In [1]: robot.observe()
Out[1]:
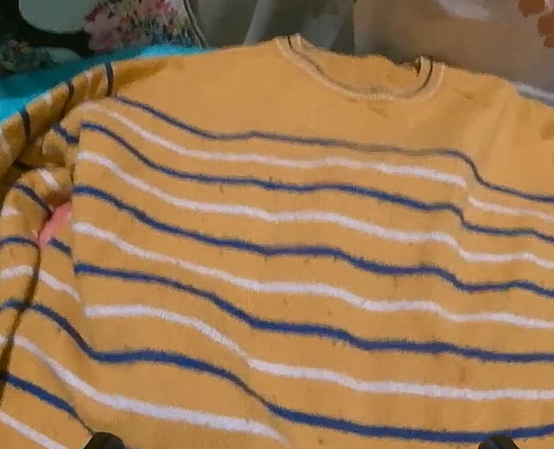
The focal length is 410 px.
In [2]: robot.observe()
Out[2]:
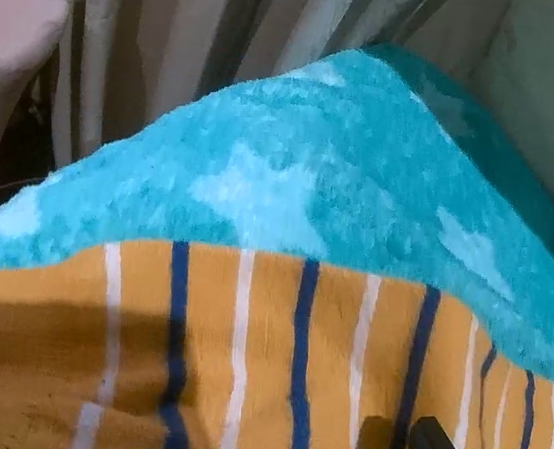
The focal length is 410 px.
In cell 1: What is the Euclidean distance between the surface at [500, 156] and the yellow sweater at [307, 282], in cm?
18.2 cm
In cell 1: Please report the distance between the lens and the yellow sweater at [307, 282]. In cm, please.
20.0 cm
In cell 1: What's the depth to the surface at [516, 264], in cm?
21.1 cm
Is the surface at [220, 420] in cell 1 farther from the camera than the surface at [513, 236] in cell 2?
Nope
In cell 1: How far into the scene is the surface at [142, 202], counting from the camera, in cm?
21.1 cm
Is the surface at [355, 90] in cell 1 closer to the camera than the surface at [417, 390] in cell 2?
Nope
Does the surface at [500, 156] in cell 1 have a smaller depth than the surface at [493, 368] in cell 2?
Nope
